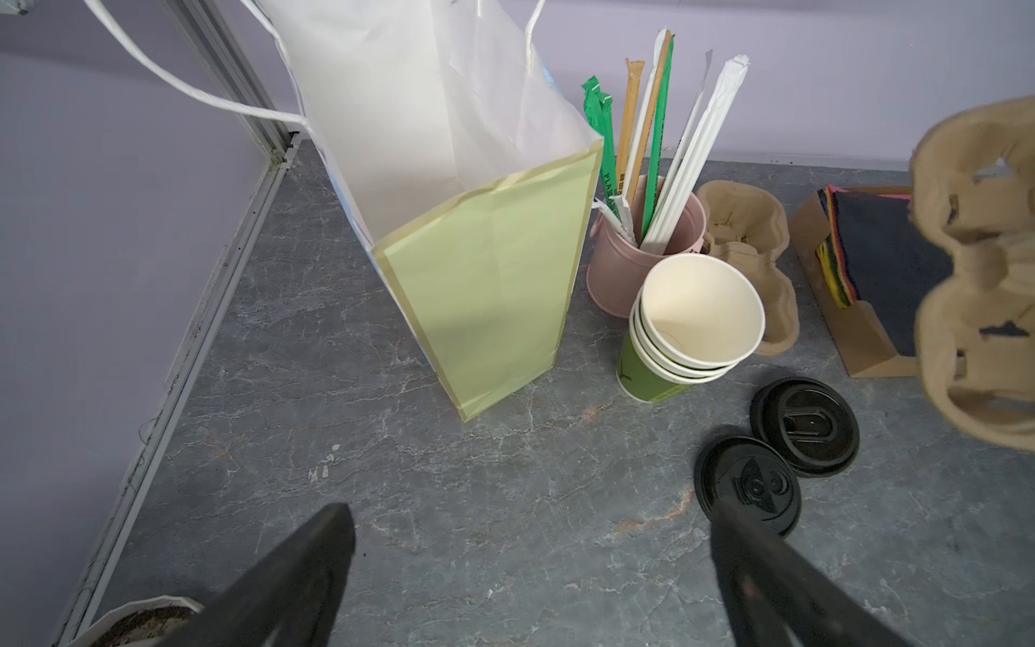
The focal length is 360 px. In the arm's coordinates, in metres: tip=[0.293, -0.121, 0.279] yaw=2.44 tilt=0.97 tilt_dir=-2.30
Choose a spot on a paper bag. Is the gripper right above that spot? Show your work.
Paper bag: at (487, 281)
Going straight down, the gripper lands at: (508, 533)
Offset right in the image: about -0.015 m
Offset up in the image: about 0.111 m
Image right, in the arm's axes = (cos(yaw), sin(yaw)) = (cos(2.44), sin(2.44)) = (-0.764, 0.645)
Image up, in the arm's axes = (-sin(yaw), cos(yaw)) = (-0.645, -0.764)
Move = offset right * image right + offset up * image up = -0.015 * (-0.764, 0.645) + 0.111 * (-0.645, -0.764) = (-0.060, -0.094) m
Goal = tip + move = (0.293, -0.121) + (-0.060, -0.094) = (0.233, -0.215) m
Distance to move = sqrt((-0.060)^2 + (-0.094)^2) = 0.112 m
Lined up (within 0.02 m)? 0.112 >= 0.02, so no
